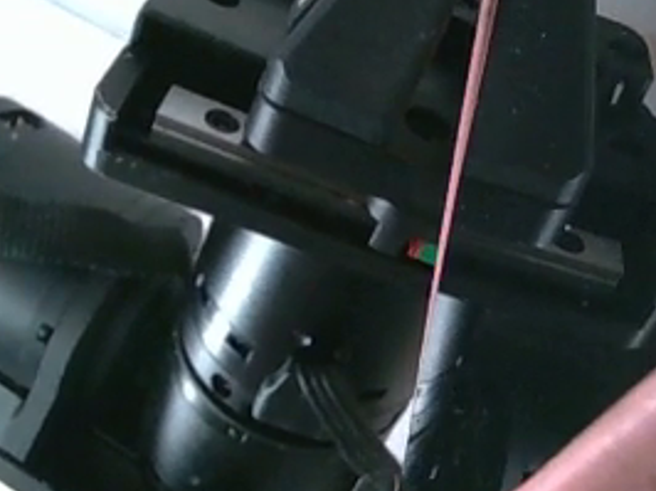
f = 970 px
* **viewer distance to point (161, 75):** 165 mm
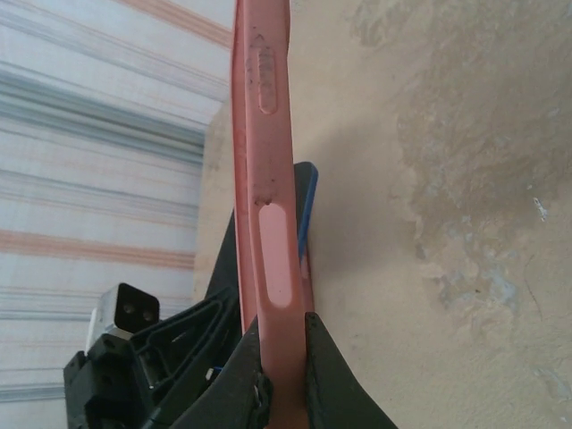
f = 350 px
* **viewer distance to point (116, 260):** 641 mm
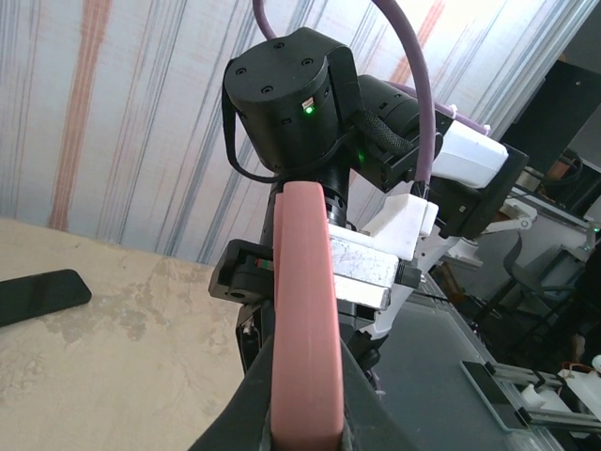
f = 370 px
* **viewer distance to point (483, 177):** 408 mm
